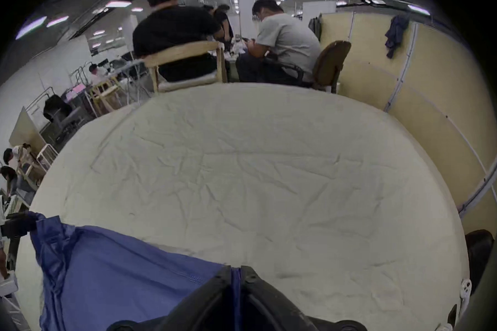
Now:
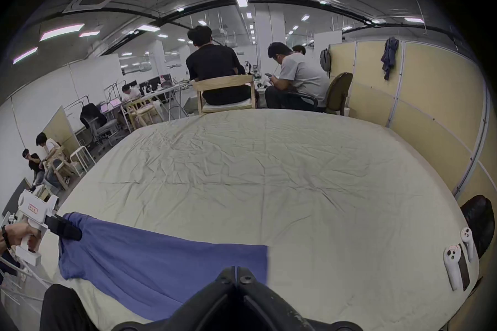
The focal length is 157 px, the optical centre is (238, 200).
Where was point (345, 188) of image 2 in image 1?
[334, 268]
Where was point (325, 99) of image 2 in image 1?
[313, 72]
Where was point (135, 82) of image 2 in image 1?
[106, 60]
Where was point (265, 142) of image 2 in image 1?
[208, 152]
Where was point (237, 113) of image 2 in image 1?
[189, 93]
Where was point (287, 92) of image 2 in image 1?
[264, 60]
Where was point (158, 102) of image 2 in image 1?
[127, 80]
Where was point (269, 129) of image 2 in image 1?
[222, 122]
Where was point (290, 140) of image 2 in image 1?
[251, 146]
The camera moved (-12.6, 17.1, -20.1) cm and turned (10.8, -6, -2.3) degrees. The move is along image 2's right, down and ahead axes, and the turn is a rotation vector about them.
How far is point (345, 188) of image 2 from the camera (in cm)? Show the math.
Match in image 1: (334, 268)
Lens distortion: too large to triangulate
Depth by eye ≈ 35.1 cm
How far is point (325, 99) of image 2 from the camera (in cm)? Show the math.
Match in image 1: (313, 72)
Lens distortion: too large to triangulate
Depth by eye ≈ 97.0 cm
